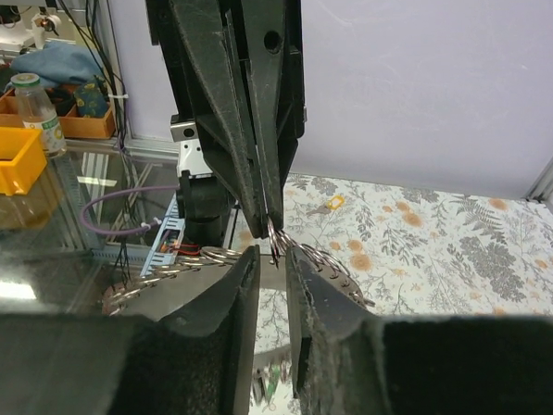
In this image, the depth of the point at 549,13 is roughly 65.0 centimeters.
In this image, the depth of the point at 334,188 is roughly 80.4 centimeters.
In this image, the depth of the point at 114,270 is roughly 58.1 centimeters.
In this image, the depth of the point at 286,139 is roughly 20.0 centimeters.
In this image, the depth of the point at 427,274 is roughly 64.3 centimeters.
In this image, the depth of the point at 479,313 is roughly 59.0 centimeters.
